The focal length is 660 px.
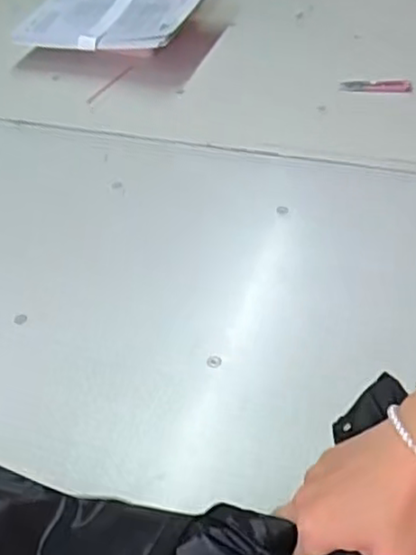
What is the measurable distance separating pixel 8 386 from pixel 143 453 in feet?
0.522

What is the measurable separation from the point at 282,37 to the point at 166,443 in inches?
32.51

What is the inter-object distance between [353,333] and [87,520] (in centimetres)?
33.5

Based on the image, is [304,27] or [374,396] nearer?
[374,396]

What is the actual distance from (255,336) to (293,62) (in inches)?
26.17

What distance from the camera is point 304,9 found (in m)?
1.172

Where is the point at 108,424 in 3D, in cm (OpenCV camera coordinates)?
(-9.1, 13.7, 61.6)

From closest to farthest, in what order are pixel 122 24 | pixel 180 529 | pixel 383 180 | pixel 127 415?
1. pixel 180 529
2. pixel 127 415
3. pixel 383 180
4. pixel 122 24

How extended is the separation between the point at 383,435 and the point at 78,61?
87.7cm

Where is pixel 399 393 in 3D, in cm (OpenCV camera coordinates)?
(12.1, 7.4, 41.1)

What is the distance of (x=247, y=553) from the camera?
38.5cm

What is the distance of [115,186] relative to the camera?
2.831 feet

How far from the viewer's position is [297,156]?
2.895 feet

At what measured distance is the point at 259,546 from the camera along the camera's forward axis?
0.385 m

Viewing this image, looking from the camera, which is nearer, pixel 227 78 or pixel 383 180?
pixel 383 180

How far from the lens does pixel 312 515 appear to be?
0.355 meters

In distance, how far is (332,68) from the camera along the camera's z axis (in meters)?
1.153

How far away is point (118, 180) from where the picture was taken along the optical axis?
0.874 meters

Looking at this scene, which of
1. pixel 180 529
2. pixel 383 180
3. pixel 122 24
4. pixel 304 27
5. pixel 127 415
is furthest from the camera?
pixel 304 27

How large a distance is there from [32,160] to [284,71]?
49.0 centimetres

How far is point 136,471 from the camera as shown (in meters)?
0.576

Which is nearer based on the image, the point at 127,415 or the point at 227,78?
the point at 127,415

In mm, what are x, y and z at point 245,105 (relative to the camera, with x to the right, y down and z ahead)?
(69, -304, 1200)
